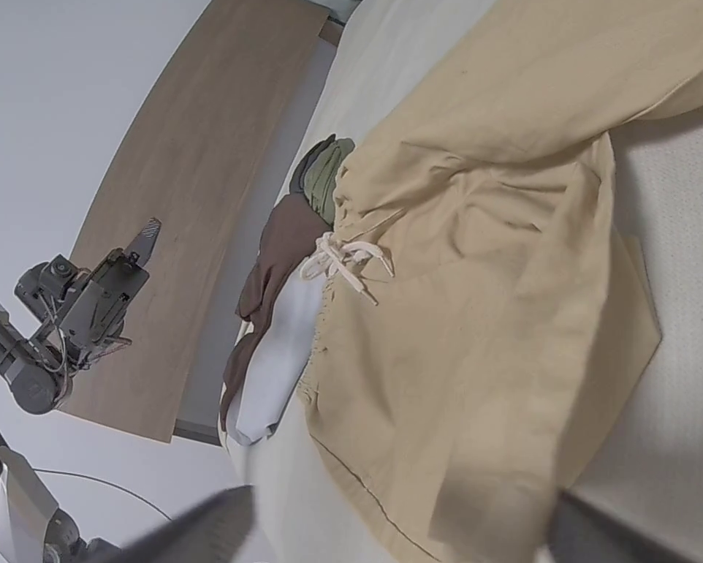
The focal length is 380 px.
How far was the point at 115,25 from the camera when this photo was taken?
3.391ft

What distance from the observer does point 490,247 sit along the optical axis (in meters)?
0.212

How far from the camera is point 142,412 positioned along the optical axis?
2.877ft

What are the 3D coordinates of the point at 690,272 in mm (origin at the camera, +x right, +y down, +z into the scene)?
(121, -5, 105)

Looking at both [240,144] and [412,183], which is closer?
[412,183]

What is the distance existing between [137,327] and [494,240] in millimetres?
955

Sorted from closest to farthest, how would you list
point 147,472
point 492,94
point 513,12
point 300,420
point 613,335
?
point 613,335, point 492,94, point 513,12, point 300,420, point 147,472

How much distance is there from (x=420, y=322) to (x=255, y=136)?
102.6cm

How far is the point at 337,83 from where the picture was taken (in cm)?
92.7

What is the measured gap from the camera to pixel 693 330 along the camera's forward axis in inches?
3.90

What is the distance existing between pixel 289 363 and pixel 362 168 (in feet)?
0.838

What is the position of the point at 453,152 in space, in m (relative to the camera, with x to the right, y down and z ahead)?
(0.062, -0.080, 0.223)

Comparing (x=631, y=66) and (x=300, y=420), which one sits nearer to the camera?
(x=631, y=66)

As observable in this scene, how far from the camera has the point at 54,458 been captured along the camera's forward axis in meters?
0.800

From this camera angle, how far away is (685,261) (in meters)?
0.108

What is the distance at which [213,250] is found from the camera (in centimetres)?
100.7

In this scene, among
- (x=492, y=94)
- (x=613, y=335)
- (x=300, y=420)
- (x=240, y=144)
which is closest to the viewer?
(x=613, y=335)

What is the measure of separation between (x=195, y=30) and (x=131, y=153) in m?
0.482

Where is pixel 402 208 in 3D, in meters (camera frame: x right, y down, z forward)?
(0.043, -0.062, 0.321)

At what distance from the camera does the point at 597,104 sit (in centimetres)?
13.5

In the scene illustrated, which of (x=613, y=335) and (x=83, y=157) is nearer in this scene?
(x=613, y=335)

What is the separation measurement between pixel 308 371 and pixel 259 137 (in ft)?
3.031

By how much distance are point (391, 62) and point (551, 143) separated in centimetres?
48.1
